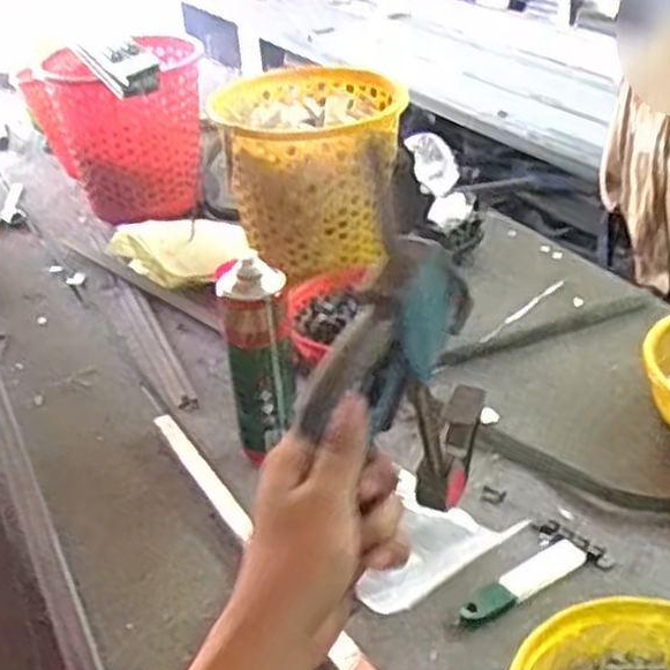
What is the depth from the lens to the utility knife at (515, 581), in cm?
75.5
